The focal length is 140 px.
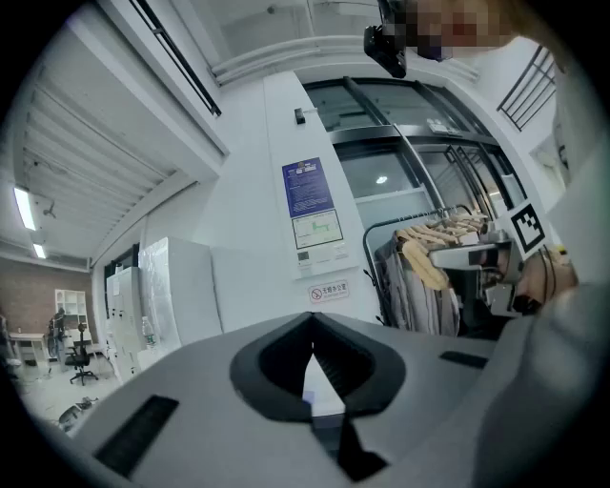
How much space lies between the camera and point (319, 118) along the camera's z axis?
1137 millimetres

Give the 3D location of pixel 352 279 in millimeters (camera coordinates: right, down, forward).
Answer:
(289, 229, 861)

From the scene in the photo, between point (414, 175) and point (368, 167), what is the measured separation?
0.55m

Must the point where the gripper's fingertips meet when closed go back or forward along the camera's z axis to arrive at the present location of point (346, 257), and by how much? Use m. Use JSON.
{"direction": "forward", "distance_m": 0.739}

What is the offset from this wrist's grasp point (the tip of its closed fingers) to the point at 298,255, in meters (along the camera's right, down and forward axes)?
(-0.052, 0.026, 0.784)

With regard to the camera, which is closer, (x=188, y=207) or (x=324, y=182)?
(x=324, y=182)

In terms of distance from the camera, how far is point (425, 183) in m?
1.20

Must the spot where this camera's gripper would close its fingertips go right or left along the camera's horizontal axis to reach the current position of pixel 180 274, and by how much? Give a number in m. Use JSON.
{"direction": "left", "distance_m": 0.745}

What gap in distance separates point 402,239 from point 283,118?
1570 millimetres

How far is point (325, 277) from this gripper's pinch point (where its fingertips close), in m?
0.80

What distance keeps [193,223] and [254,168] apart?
0.75 metres

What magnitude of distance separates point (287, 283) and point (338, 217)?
540 millimetres

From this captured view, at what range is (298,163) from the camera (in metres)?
1.04

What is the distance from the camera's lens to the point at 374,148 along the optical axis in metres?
1.41

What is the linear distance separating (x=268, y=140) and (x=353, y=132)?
3.155 ft

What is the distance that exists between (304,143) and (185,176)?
48.09 inches

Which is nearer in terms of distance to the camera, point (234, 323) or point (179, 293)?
point (179, 293)

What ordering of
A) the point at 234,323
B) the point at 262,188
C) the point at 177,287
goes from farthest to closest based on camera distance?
the point at 262,188, the point at 234,323, the point at 177,287

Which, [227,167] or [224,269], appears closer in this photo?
[224,269]

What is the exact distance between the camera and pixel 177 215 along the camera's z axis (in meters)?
1.17

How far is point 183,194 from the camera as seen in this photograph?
1215 mm

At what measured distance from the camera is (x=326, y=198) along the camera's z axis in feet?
3.10

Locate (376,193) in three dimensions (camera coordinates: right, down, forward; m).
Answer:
(0.729, -0.517, 1.347)

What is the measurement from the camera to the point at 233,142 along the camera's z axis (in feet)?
4.10

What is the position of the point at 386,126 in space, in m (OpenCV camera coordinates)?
(0.978, -1.423, 1.323)

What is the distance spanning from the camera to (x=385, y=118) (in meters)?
1.48

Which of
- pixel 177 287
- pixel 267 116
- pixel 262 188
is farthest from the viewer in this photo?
pixel 267 116
